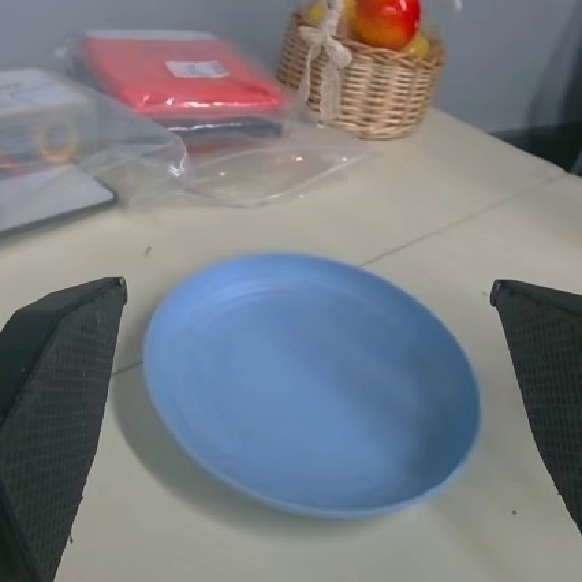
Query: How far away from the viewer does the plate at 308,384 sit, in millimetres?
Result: 312 millimetres.
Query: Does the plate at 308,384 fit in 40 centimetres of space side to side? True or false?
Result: True.
